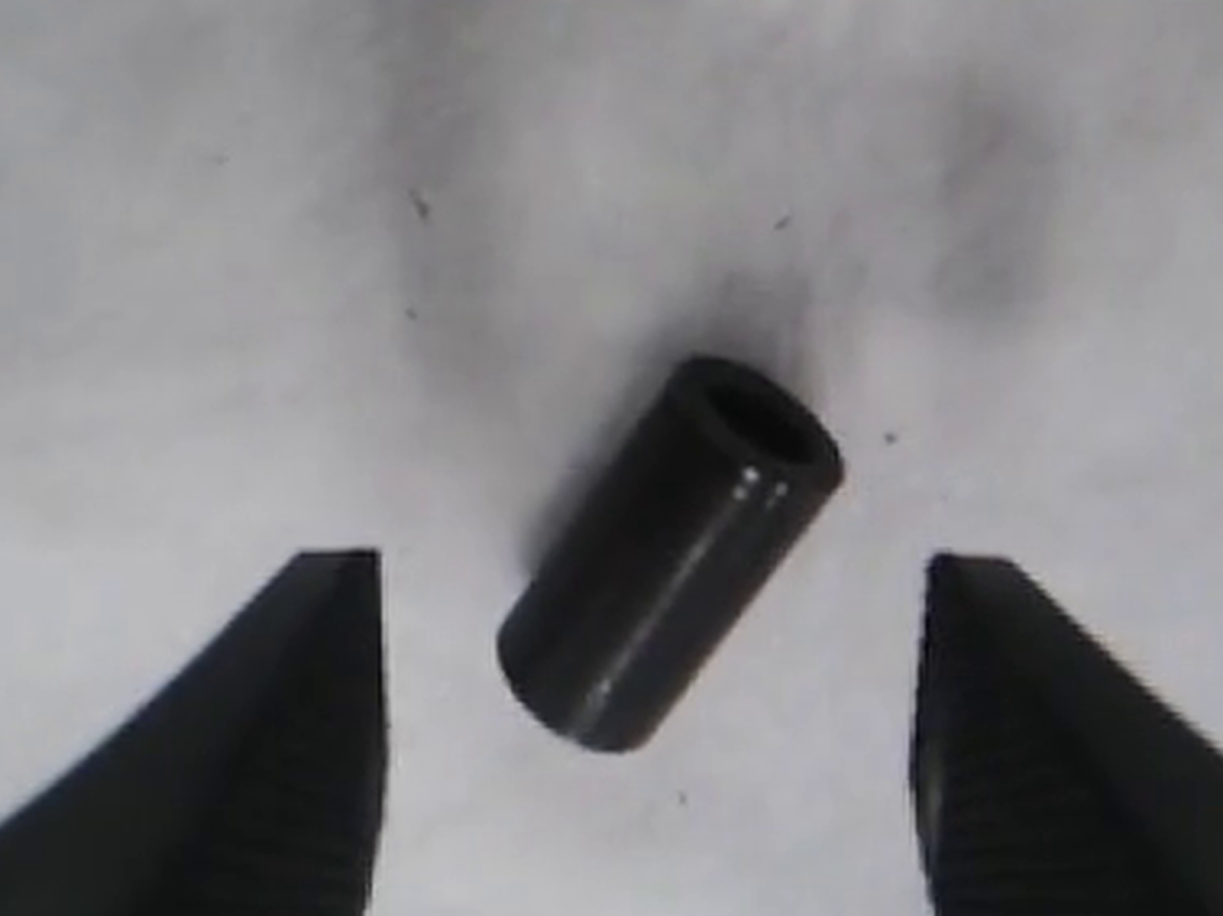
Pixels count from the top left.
What would the black sleeve at (671,551) measure tip to tip (inches)?
Answer:
My estimate is 1.5 in.
Would a 1.3 in slot accommodate the black sleeve at (671,551) widthwise?
Answer:
yes
Give me the range from the camera to the black sleeve at (671,551). I need it in inches.
Answer:
Roughly 5.6 in.
